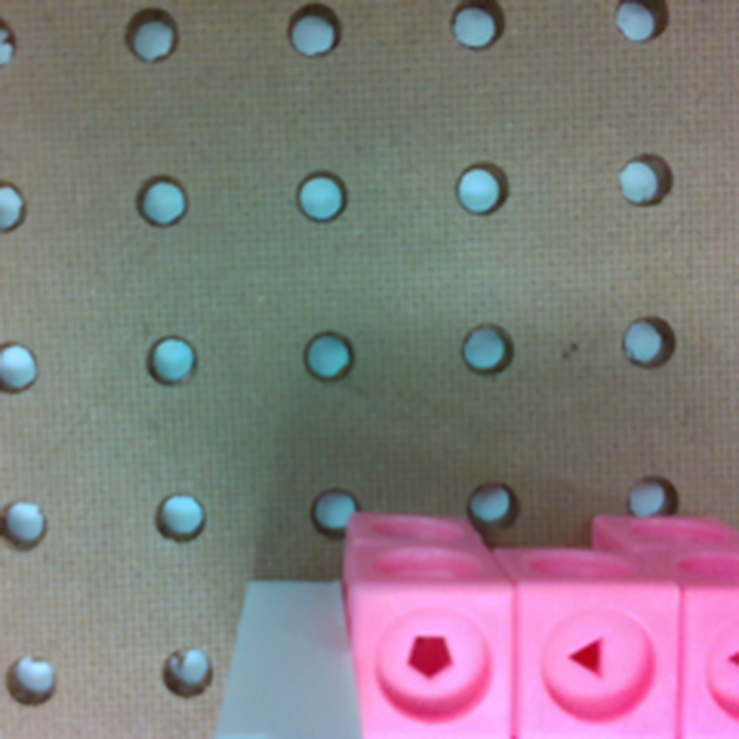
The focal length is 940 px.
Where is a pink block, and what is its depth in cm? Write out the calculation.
Pixel: (595, 620)
Endpoints: (518, 643), (678, 643)
Size in the image = 678 − 518 = 160 px
Physical size ≈ 1.9 cm
Distance from the camera = focal length × physical size / size in the image = 940 × 1.9 / 160 = 11.2 cm
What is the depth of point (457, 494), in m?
0.152
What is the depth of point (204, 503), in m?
0.152
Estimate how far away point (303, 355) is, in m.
0.150
